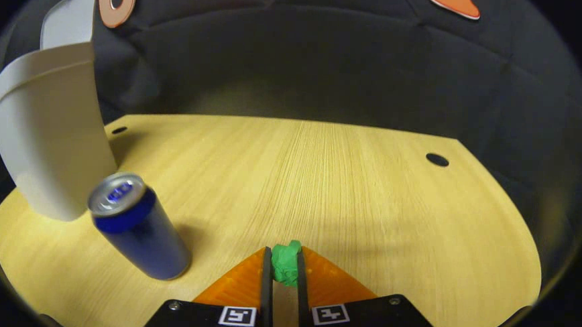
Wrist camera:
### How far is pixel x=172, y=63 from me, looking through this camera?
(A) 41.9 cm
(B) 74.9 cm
A

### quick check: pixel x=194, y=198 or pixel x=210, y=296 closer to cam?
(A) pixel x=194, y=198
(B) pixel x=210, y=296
B

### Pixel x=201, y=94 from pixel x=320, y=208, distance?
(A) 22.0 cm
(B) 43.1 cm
B

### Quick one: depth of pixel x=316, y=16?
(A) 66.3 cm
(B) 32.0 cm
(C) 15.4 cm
B

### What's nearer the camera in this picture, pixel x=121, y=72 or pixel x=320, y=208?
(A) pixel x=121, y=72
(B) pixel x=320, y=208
B

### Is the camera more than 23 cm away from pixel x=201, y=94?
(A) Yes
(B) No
A

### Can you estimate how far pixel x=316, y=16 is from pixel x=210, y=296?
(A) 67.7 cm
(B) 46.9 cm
B

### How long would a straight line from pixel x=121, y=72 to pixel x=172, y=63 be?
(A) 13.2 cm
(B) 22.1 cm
B

